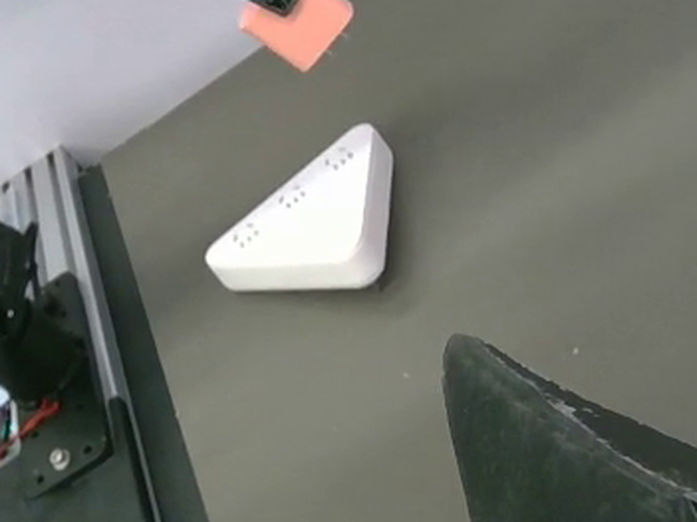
Q: you're the gripper. is the white triangular socket block seen at 318,235 less than 20 cm from your fingertips?
A: No.
